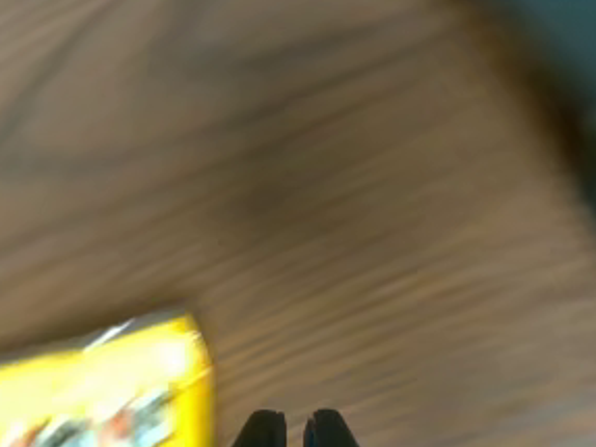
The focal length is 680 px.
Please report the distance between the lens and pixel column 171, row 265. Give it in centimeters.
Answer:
25.2 centimeters
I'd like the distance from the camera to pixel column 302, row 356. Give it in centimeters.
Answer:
23.3 centimeters
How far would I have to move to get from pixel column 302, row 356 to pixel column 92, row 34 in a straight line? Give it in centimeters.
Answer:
15.8 centimeters
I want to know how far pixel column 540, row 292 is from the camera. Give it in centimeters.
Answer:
21.6 centimeters
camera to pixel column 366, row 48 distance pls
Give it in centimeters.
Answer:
24.5 centimeters
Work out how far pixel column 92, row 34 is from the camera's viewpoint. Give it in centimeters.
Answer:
27.8 centimeters
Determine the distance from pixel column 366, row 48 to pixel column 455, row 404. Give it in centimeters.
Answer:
12.7 centimeters
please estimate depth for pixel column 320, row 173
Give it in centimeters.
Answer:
24.2 centimeters
